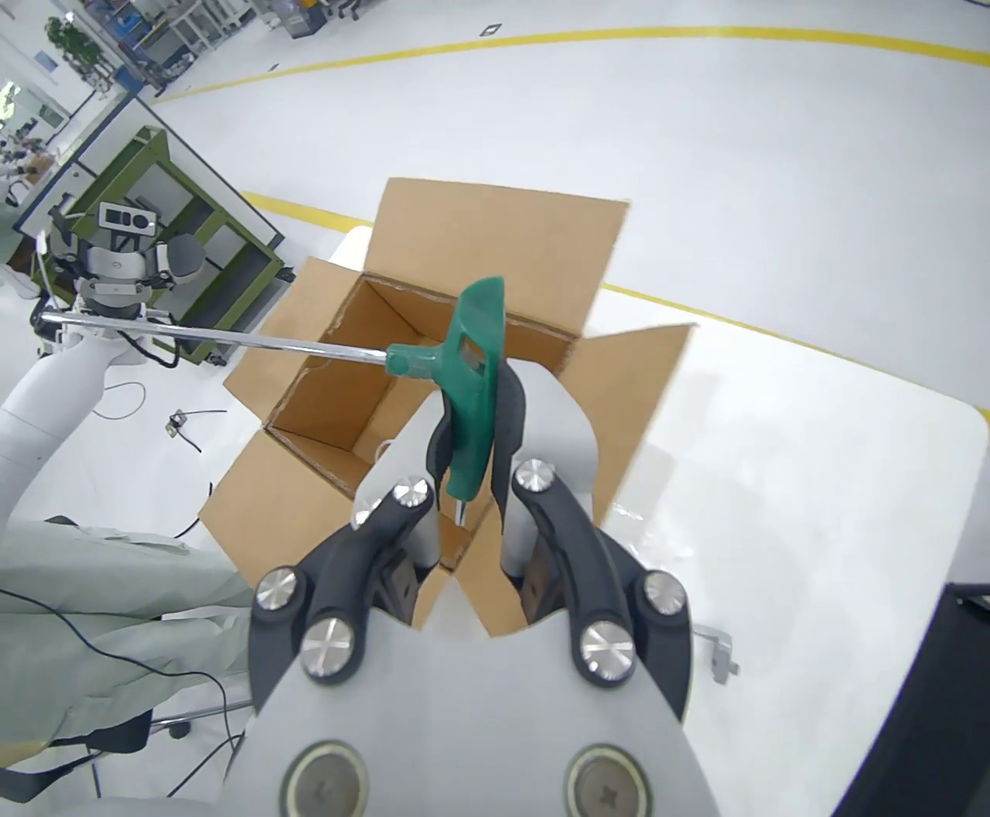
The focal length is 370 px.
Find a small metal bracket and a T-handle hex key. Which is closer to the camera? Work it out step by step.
Small metal bracket: at (720, 653), depth ≈ 31.3 cm
T-handle hex key: at (472, 370), depth ≈ 12.2 cm
Compare the depths: 12.2 < 31.3
Closer: T-handle hex key
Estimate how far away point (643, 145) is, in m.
1.367
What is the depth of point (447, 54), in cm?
213.5
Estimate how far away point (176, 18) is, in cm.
358.0
